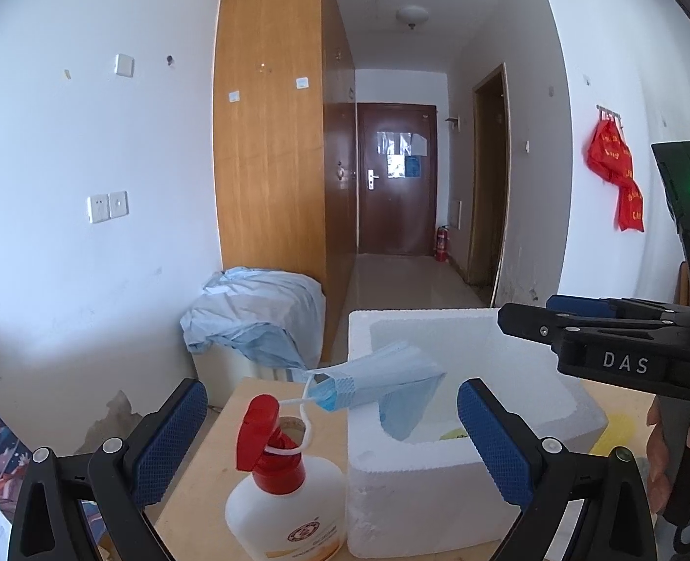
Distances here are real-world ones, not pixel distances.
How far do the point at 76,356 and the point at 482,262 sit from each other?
120.71 inches

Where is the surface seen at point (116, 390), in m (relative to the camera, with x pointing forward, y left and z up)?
(0.748, 0.769, -0.366)

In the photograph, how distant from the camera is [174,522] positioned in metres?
0.187

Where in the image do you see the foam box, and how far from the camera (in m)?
[427,501], 0.128 m

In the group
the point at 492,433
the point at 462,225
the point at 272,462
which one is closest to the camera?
the point at 492,433

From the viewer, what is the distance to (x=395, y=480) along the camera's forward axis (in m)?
0.120

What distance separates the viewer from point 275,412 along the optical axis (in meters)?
0.112

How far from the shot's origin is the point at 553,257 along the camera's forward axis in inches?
53.64

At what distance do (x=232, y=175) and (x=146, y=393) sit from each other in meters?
1.099

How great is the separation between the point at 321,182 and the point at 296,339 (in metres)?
0.739

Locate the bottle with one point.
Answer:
(288, 511)

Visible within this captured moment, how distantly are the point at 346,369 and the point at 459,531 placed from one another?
157 millimetres

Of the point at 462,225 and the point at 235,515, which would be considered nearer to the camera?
the point at 235,515

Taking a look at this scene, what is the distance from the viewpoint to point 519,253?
1789 mm

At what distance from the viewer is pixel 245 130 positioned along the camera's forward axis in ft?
4.306

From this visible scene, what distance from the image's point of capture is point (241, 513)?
11.7cm

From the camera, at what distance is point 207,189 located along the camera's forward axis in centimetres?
134.4

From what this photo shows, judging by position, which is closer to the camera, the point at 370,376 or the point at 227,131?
the point at 370,376

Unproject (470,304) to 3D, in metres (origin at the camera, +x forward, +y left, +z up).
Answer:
(2.452, -1.085, -0.202)
